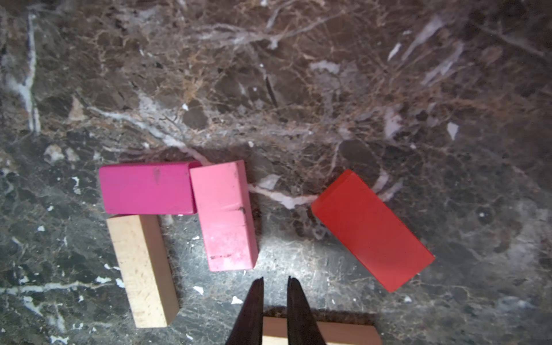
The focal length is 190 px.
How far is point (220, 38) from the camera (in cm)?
11.1
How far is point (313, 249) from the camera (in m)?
0.12
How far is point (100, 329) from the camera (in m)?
0.16
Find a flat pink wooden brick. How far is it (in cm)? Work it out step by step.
Location: (223, 214)
Edge pixels: (216, 164), (233, 270)
Apparent size = sqrt((233 - 216)^2 + (270 - 164)^2) = 107 px
Real size: about 6.0 cm
Depth = focal length * real size / apparent size = 190 * 6.0 / 107 = 10.7 cm
